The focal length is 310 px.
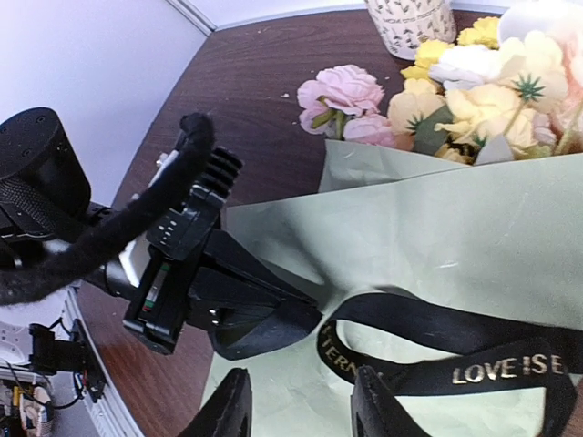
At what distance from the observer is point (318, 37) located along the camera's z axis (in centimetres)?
39.9

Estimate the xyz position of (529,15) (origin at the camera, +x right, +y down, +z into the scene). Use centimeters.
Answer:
(20.8, -17.9, 17.8)

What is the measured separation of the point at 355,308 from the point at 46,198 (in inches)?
7.31

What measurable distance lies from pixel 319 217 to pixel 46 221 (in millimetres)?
172

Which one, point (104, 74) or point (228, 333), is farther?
point (104, 74)

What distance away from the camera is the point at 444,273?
0.528 ft

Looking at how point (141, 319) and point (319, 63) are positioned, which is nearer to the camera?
point (141, 319)

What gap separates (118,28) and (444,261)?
73.7 cm

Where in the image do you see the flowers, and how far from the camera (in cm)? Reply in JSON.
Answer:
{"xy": [474, 101], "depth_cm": 15.2}

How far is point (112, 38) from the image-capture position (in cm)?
51.3

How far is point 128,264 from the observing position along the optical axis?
151mm

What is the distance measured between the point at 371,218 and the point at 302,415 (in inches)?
5.82

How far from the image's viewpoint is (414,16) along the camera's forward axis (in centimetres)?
23.5

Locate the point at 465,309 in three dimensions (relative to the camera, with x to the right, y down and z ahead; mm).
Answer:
(94, 52, 150)

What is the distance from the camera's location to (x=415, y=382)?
15.1cm

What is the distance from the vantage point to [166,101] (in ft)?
1.972

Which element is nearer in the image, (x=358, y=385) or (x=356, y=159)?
(x=358, y=385)

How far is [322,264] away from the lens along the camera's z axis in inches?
8.35
